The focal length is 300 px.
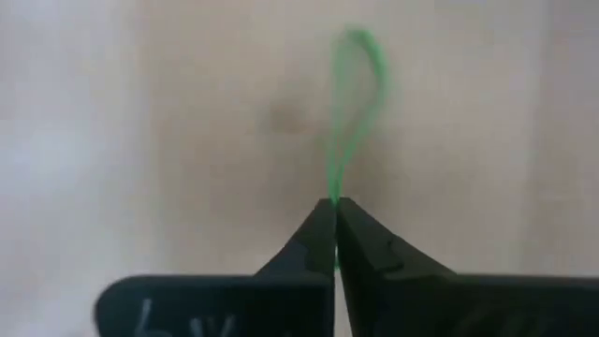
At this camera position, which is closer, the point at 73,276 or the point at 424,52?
the point at 424,52

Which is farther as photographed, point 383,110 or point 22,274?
point 22,274

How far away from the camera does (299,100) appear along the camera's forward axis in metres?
0.111

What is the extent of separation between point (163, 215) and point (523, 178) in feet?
0.455

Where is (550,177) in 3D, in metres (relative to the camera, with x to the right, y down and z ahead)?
(0.093, 0.003, 0.110)

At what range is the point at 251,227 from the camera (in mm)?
121

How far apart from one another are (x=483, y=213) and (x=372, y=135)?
5.2 centimetres

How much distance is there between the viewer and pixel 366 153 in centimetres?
11.3

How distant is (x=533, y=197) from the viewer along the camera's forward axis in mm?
112

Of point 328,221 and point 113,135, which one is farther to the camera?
point 113,135

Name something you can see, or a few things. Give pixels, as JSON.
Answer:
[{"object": "green rubber band", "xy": [356, 104]}]

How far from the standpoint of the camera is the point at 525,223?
11.4cm

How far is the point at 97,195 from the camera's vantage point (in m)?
0.123

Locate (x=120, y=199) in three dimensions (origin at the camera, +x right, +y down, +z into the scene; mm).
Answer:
(-72, 13, 122)

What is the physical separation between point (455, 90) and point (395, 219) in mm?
52

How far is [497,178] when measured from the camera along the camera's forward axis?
11.2 centimetres

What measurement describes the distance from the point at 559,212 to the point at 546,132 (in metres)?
0.031

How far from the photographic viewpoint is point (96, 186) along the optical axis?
12.2 centimetres
